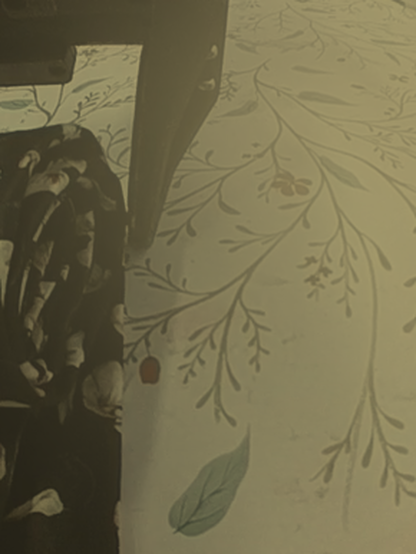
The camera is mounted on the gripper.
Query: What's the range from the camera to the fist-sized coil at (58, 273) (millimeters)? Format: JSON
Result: {"answer_mm": 105}
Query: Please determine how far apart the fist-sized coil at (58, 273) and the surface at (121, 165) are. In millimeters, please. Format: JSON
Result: {"answer_mm": 100}
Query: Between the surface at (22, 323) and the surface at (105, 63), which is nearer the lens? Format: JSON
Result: {"answer": "surface at (22, 323)"}
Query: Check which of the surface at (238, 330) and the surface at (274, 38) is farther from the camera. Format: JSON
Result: {"answer": "surface at (274, 38)"}
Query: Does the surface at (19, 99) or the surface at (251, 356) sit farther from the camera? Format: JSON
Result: {"answer": "surface at (19, 99)"}
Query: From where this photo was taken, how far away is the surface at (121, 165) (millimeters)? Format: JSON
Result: {"answer_mm": 195}
